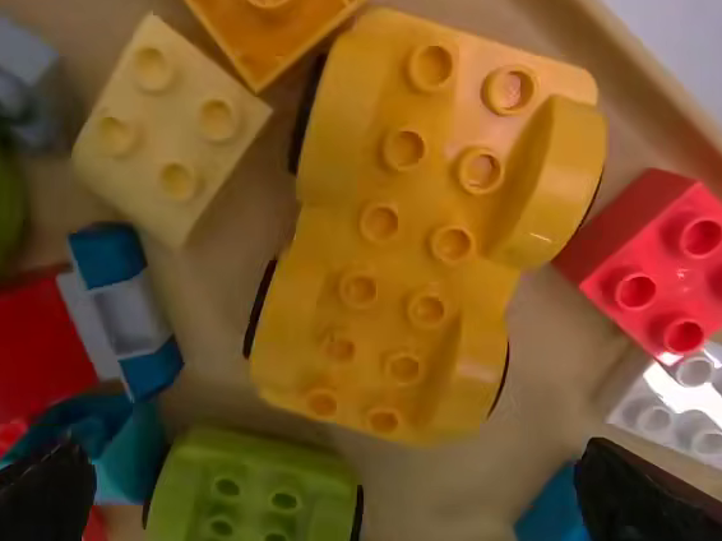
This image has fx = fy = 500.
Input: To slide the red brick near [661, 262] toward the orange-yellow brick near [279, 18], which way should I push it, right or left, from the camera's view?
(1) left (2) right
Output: 1
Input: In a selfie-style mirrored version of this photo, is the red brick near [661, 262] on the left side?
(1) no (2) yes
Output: 2
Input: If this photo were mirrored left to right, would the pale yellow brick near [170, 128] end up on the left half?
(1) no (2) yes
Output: 1
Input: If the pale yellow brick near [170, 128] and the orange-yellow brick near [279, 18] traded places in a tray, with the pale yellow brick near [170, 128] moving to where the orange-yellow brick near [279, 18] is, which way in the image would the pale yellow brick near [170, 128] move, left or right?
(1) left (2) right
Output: 2
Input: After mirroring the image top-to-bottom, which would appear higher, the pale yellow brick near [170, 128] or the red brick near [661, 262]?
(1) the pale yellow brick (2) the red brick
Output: 2
